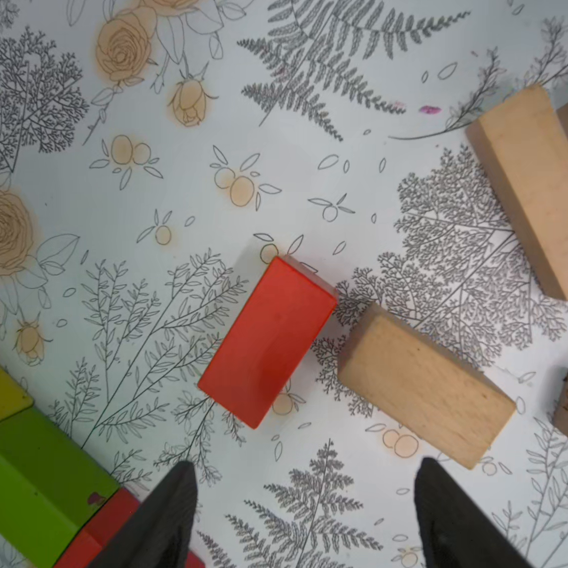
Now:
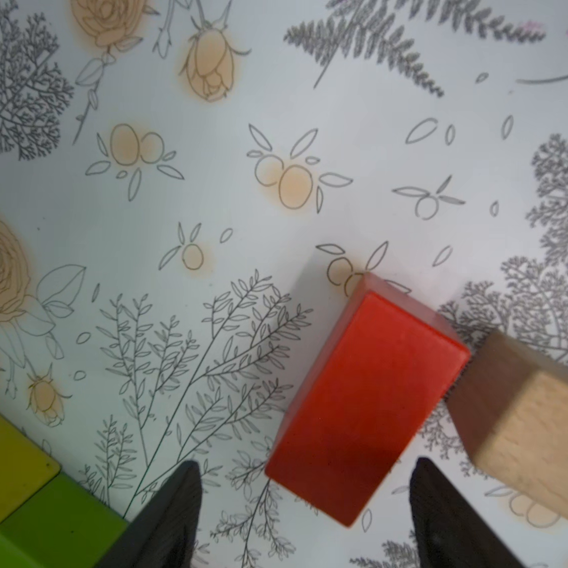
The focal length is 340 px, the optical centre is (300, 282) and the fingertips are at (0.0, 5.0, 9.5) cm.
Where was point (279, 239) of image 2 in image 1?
[227, 227]
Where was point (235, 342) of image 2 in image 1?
[189, 302]
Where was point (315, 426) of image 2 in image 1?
[234, 352]
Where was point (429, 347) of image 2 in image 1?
[312, 296]
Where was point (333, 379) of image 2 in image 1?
[248, 318]
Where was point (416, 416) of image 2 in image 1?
[302, 345]
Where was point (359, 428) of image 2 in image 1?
[263, 354]
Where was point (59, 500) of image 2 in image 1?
[30, 425]
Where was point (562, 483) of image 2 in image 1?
[392, 394]
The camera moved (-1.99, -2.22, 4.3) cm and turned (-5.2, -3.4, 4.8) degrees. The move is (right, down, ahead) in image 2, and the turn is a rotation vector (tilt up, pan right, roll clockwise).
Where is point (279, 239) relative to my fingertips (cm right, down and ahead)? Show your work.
In image 1: (227, 227)
Lens distortion: small
Without the rotation = (227, 227) rotated by (5.2, 3.4, -4.8) degrees = (241, 201)
Shift in x = 241 - 279 = -38 px
Pixels from centre = 241 - 300 = -59 px
Depth = (focal length * move right - pixels from centre * move ahead) / shift = (340 * (-1.99) - (-59) * 4.3) / (-38) = (-676.6 - (-253.7)) / (-38) = -422.9 / (-38) = 11.1 cm
Right of the camera = (x - centre x) * depth / focal length = (279 - 300) * 11.1 / 340 = -0.7 cm
Down from the camera = (y - centre y) * depth / focal length = (239 - 282) * 11.1 / 340 = -1.4 cm
Offset = (right, down, depth) - fingertips = (-0.7, -1.4, 11.1) - (0.0, 5.0, 9.5) = (-0.7, -6.4, 1.6) cm
Would the fingertips close on that exact spot? no
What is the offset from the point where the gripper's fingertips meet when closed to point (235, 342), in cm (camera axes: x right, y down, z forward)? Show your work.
In image 1: (189, 302)
Lens distortion: small
Without the rotation = (189, 302) rotated by (5.2, 3.4, -4.8) degrees = (212, 279)
Shift in y = 279 - 342 = -63 px
Pixels from centre = 279 - 282 = -3 px
Depth = (focal length * move down - pixels from centre * move ahead) / shift = (340 * (-2.22) - (-3) * 4.3) / (-63) = (-754.8 - (-12.9)) / (-63) = -741.9 / (-63) = 11.8 cm
Right of the camera = (x - centre x) * depth / focal length = (235 - 300) * 11.8 / 340 = -2.3 cm
Down from the camera = (y - centre y) * depth / focal length = (342 - 282) * 11.8 / 340 = 2.1 cm
Offset = (right, down, depth) - fingertips = (-2.3, 2.1, 11.8) - (0.0, 5.0, 9.5) = (-2.3, -2.9, 2.3) cm
Would the fingertips close on that exact spot? no
